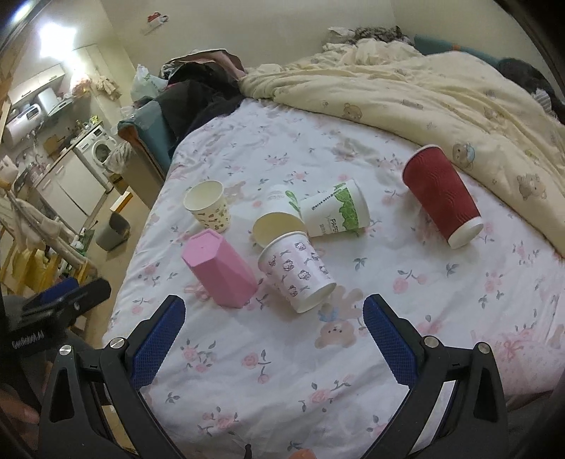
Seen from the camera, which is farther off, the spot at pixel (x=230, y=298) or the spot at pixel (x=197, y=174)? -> the spot at pixel (x=197, y=174)
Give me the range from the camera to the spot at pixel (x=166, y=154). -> 59.3 cm
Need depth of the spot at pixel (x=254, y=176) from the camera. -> 44.0 cm
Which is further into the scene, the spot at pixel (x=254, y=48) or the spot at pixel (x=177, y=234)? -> the spot at pixel (x=254, y=48)
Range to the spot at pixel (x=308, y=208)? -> 27.2 cm
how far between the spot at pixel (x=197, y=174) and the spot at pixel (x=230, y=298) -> 36.1 cm
